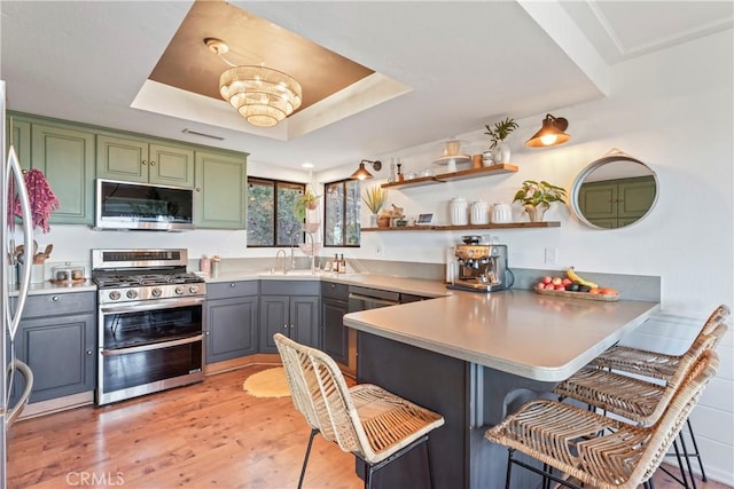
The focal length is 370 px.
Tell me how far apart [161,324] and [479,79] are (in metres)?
3.06

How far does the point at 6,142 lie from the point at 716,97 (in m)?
3.31

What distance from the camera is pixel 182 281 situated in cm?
322

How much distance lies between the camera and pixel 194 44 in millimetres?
2219

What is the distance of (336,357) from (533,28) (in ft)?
9.88

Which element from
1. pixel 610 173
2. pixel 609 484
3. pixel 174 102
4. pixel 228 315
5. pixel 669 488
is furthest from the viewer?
pixel 228 315

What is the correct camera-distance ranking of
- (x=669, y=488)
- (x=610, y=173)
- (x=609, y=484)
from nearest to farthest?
(x=609, y=484) → (x=669, y=488) → (x=610, y=173)

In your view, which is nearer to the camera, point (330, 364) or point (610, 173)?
point (330, 364)

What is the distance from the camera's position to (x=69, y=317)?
2.71 meters

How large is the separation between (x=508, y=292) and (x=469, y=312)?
957 mm

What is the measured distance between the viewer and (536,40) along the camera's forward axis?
5.75 ft

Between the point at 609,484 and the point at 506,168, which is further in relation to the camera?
the point at 506,168

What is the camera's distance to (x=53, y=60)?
1.96 meters

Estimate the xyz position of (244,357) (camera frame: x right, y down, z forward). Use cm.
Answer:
(-122, 114, 366)

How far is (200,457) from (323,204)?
10.9 ft

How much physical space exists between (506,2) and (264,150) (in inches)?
114

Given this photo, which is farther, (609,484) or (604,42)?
(604,42)

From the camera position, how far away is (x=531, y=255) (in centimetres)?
283

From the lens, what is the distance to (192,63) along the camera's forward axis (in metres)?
2.45

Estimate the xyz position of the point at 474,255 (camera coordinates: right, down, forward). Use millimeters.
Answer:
(804, 86, 2742)

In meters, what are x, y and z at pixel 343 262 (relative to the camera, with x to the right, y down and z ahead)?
(-0.28, 0.22, 4.32)

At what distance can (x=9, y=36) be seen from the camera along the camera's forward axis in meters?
1.73

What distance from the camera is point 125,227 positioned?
3178 mm
